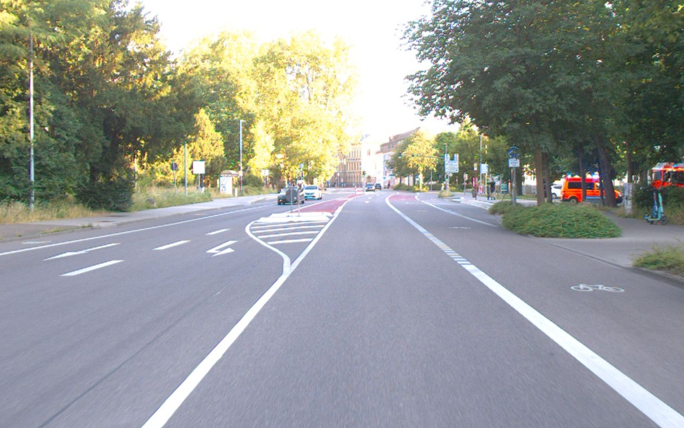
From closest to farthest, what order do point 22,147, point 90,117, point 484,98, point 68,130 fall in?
point 484,98 → point 22,147 → point 68,130 → point 90,117

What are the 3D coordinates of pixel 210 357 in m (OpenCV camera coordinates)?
(-1.13, 1.18, 7.59)

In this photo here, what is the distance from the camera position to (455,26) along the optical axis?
1245 inches

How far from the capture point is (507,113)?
29140 mm

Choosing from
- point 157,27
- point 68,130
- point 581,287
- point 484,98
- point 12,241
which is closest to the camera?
point 581,287

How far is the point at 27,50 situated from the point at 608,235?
87.8 ft

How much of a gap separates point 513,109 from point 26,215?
64.9ft

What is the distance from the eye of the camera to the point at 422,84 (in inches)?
1195

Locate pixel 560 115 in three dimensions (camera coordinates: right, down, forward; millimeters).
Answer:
(7210, -3101, 28118)

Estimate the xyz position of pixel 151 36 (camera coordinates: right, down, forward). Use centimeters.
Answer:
(-998, -887, 4543)

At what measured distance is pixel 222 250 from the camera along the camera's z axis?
20118mm

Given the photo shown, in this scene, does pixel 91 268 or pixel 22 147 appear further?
pixel 22 147

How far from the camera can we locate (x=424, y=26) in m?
31.0

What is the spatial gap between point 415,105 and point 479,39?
3.45 m

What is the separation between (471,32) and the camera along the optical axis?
107ft

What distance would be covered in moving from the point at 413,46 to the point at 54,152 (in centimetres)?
1783

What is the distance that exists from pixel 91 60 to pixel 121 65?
2637 millimetres

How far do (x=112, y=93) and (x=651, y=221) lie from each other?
85.4 ft

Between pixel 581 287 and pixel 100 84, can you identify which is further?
pixel 100 84

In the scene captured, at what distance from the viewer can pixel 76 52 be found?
40.8m

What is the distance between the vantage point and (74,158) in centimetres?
4000

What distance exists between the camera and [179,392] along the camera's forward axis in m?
6.36

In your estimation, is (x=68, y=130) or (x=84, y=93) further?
(x=84, y=93)
